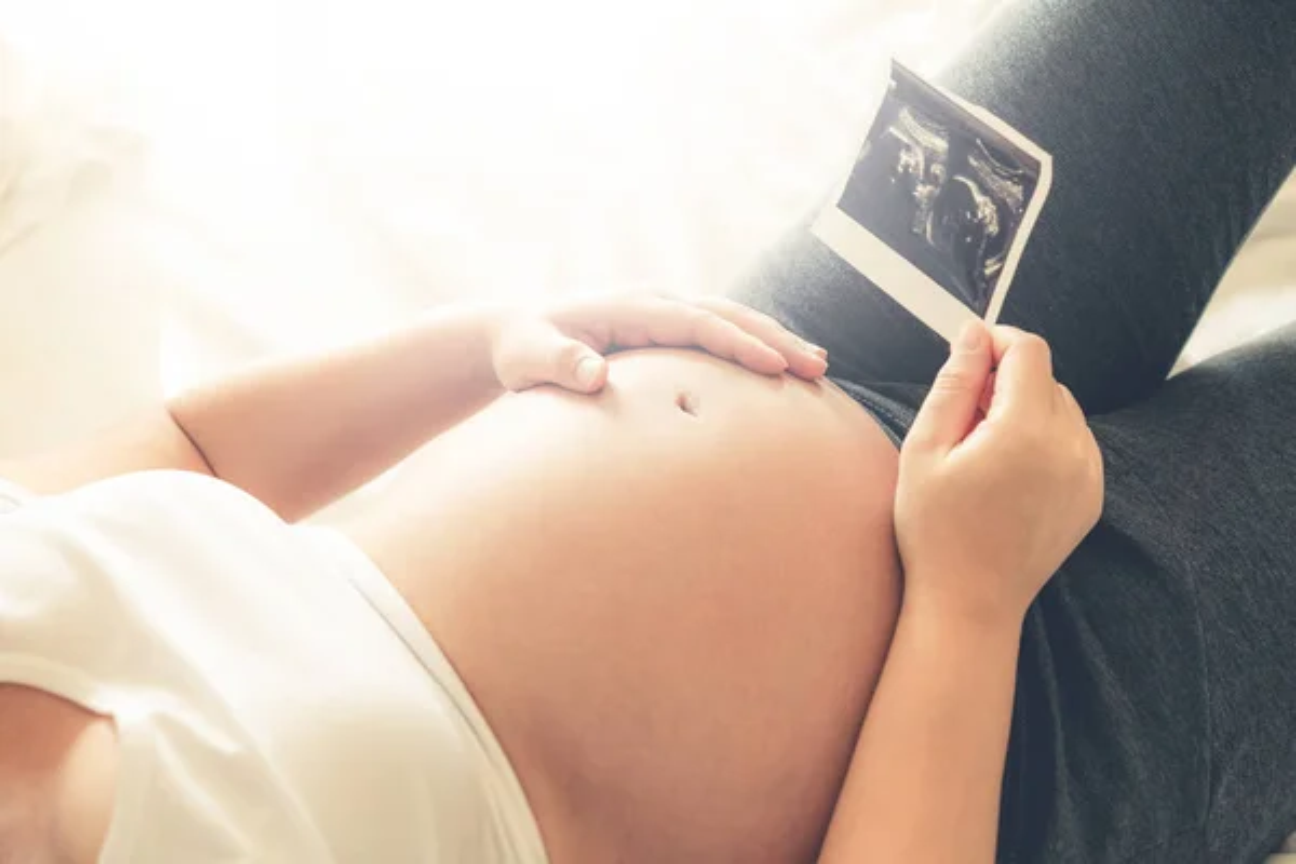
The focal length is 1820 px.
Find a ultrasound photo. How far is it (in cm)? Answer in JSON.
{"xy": [940, 201], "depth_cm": 77.1}
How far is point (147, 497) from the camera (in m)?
0.656
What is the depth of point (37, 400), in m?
0.854
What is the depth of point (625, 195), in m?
0.954
